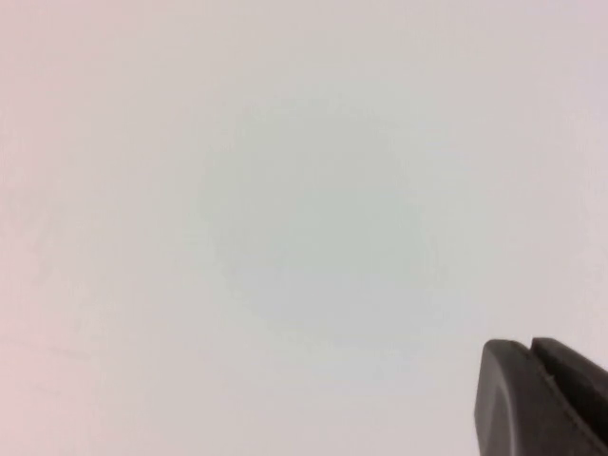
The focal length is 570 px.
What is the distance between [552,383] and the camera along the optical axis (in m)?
0.09

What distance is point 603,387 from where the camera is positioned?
0.293ft

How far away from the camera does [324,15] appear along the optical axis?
36.6 centimetres

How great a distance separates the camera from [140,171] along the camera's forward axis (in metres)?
0.37

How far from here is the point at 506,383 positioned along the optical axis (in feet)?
0.30

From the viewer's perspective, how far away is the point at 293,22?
0.37m

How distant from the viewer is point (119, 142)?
373 millimetres

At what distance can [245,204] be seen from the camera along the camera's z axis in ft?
1.20

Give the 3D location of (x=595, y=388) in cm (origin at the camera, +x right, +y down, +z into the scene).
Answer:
(4.5, 2.4, 8.9)

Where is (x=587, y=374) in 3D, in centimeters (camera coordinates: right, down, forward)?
(4.7, 2.3, 9.4)

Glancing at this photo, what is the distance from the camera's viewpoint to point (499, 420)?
0.319 ft
